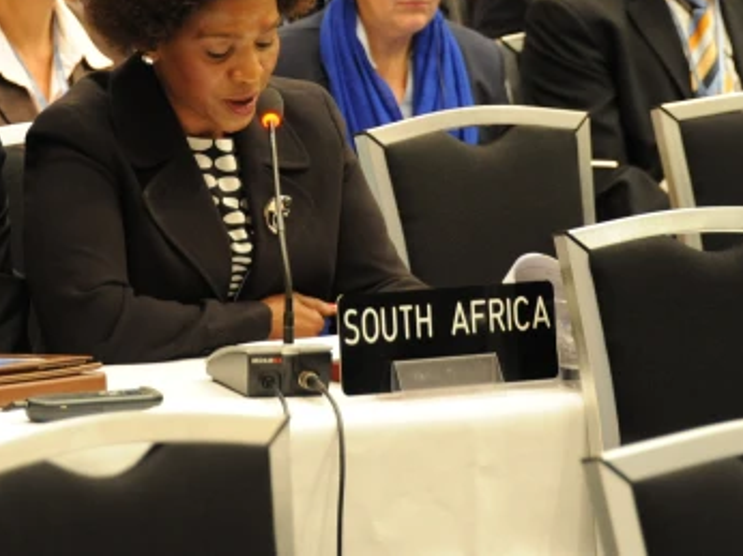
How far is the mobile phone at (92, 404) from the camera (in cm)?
457.9
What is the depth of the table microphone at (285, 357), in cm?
488.7
